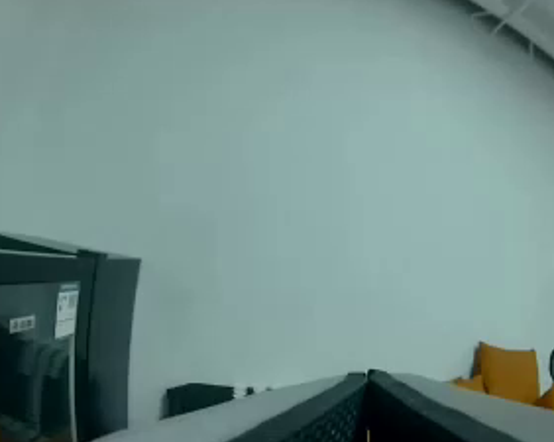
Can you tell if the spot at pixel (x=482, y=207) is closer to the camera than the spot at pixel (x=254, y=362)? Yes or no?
No.

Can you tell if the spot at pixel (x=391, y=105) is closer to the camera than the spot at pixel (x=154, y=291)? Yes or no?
No.

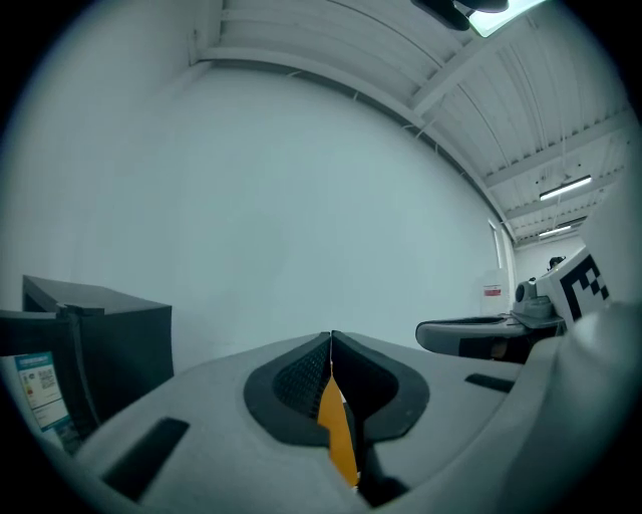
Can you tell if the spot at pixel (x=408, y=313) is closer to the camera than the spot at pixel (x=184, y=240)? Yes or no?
No.

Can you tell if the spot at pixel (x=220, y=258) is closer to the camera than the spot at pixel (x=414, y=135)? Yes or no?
Yes.

